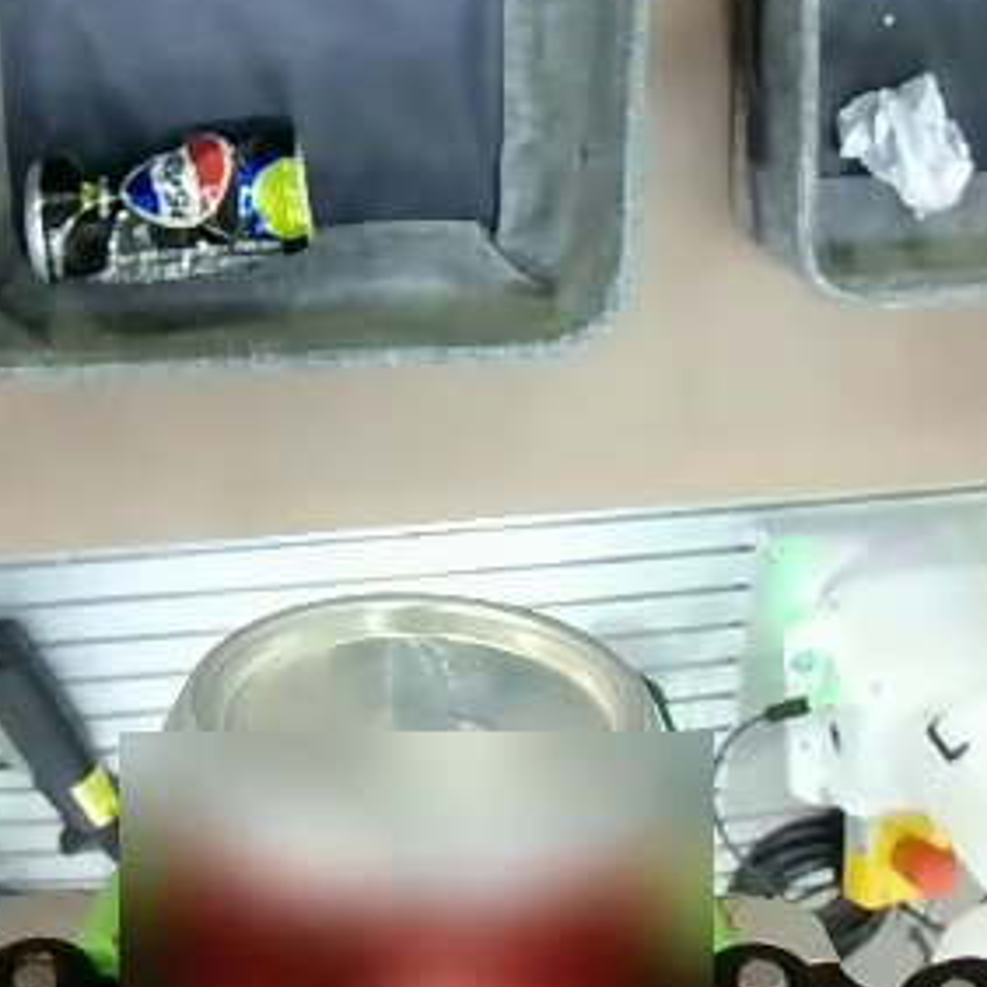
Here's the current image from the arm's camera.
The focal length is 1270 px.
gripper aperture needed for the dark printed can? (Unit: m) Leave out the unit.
0.050
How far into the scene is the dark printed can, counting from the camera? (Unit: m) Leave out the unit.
0.480
